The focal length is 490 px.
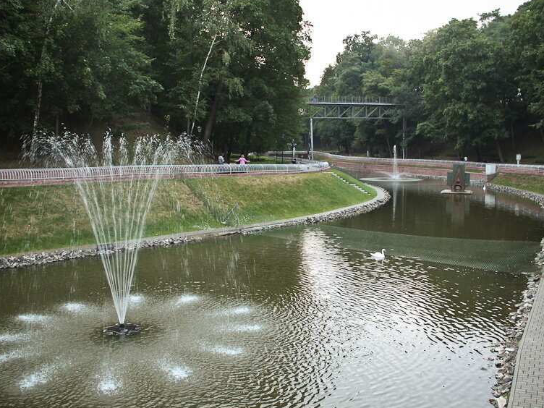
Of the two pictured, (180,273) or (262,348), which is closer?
(262,348)

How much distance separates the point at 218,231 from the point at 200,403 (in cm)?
2006

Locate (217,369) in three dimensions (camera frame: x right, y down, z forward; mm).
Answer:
(-1374, 4168, 12465)

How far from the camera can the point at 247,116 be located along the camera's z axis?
4669cm

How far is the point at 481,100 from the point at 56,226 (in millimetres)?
62634

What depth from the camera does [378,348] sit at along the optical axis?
1367 cm

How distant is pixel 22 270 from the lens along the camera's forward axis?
21.8 m

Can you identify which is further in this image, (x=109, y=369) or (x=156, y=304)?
(x=156, y=304)

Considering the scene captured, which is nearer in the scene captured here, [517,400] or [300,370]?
[517,400]

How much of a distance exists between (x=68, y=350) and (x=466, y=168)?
2727 inches

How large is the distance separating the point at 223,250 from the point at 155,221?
5986 millimetres

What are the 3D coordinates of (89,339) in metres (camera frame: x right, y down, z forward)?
(-5.29, 3.93, 14.42)

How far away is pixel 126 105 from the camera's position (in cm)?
4202

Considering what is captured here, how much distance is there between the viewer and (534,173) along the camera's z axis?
5621 centimetres

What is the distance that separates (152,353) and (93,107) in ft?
93.3

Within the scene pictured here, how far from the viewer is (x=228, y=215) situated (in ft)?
111

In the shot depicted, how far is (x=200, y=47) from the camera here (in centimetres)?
4485

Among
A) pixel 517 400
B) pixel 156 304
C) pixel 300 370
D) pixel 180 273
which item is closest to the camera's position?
pixel 517 400

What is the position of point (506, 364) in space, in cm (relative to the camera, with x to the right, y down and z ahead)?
(581, 399, 1205)

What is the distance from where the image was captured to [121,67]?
37059 millimetres

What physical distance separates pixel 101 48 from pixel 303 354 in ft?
103

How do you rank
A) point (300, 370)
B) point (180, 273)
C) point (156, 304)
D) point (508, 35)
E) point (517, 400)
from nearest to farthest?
point (517, 400) < point (300, 370) < point (156, 304) < point (180, 273) < point (508, 35)

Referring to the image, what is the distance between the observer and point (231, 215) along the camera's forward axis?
34139 millimetres
